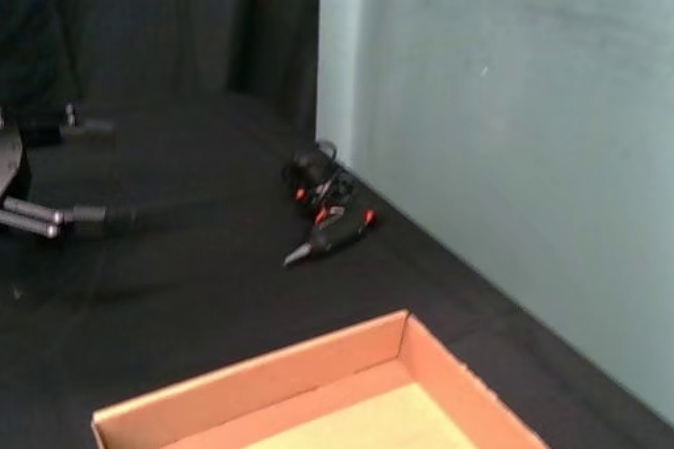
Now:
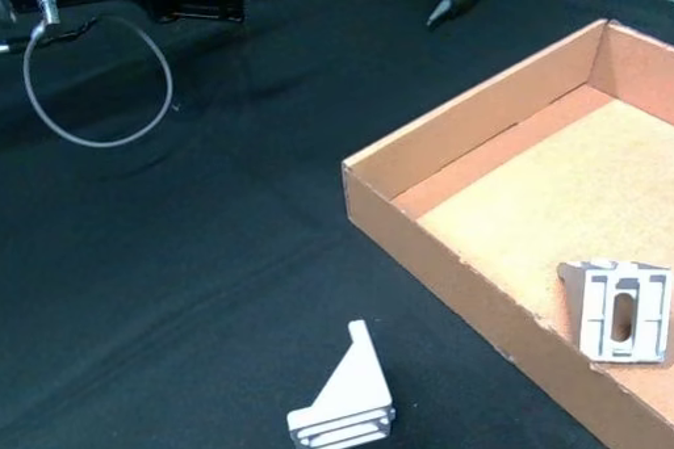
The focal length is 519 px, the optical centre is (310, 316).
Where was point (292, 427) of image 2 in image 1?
out of view
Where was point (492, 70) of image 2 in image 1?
[322, 323]
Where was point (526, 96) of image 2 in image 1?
[322, 368]
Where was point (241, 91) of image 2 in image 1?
[88, 290]
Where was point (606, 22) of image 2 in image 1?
[406, 316]
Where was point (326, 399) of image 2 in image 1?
out of view
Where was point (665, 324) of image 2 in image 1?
out of view
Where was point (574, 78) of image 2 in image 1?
[382, 353]
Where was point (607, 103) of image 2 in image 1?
[406, 384]
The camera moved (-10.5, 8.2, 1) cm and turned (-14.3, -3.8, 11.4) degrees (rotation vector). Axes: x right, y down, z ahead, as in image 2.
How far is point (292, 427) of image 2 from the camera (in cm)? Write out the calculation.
In image 1: out of view, so can't triangulate
Depth by eye ≈ 19.2 cm
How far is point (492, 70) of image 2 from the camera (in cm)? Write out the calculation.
In image 1: (322, 323)
Lens distortion: small
Without the rotation = (322, 323) rotated by (14.3, 3.8, -11.4) degrees = (345, 186)
Disparity in x = 345 - 492 = -147 px
Pixels from centre = 345 - 310 = 35 px
Depth = (focal length × move right - pixels from centre × move ahead) / disparity = (519 × (-10.5) - 35 × 1) / (-147) = (-5449.5 - 35) / (-147) = -5484.5 / (-147) = 37.3 cm
